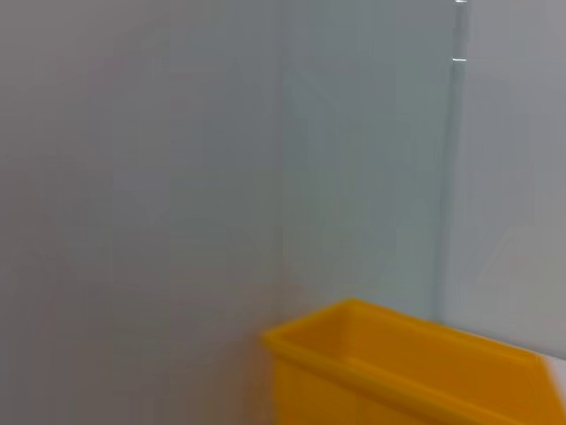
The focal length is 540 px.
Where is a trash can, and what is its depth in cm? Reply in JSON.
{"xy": [407, 372], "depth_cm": 51.1}
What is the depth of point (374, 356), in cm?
53.1
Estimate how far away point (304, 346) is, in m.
0.484
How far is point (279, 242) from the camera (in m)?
0.498
